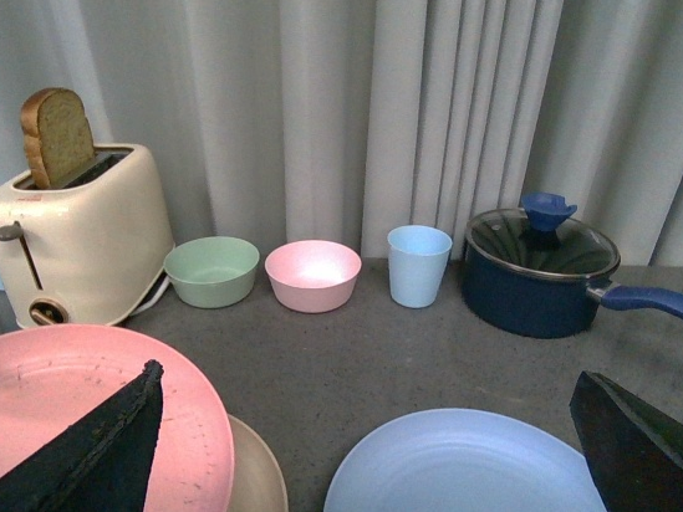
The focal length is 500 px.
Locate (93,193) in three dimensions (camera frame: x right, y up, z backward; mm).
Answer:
(-249, 63, -490)

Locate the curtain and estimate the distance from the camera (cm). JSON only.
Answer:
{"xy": [335, 82], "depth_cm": 59.5}

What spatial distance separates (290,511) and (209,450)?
0.280 ft

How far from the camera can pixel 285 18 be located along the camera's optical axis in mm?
561

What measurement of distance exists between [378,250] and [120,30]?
16.89 inches

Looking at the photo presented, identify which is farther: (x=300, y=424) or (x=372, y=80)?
(x=372, y=80)

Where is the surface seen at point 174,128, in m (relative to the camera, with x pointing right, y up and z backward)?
(-0.223, 0.171, -0.661)

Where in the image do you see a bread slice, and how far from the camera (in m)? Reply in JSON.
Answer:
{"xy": [55, 133], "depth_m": 0.506}

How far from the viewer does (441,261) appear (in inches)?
22.79

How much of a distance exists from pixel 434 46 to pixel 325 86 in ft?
0.429

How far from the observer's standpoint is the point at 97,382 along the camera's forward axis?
379 mm

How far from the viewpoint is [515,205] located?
0.681 metres

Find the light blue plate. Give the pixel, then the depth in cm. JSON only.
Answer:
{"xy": [472, 493], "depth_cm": 37.8}

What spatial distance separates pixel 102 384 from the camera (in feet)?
1.235

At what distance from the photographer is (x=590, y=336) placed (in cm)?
56.7

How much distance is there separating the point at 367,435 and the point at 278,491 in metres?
0.085

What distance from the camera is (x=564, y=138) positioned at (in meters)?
0.651

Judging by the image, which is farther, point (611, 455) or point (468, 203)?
point (468, 203)

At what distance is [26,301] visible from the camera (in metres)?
0.498

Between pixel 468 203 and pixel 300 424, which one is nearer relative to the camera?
pixel 300 424
